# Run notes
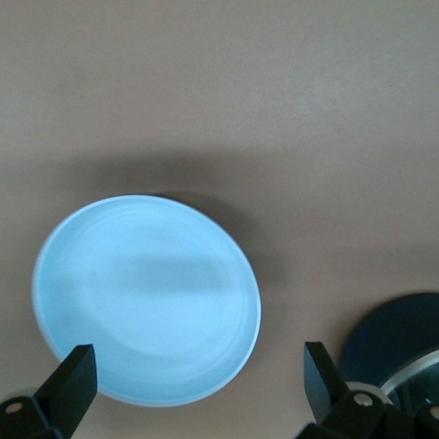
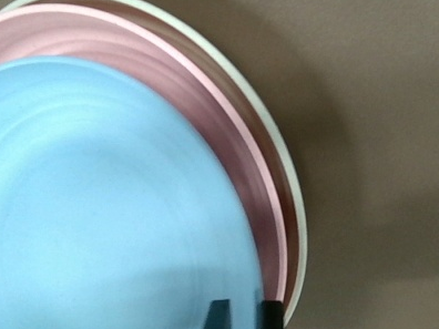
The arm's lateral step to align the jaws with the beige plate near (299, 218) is 2 cm right.
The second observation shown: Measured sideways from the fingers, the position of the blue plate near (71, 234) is 8 cm left.
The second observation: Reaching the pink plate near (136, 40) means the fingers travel 4 cm left, 11 cm up and 2 cm forward.
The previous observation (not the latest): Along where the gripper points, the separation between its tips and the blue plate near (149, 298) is 16 cm.
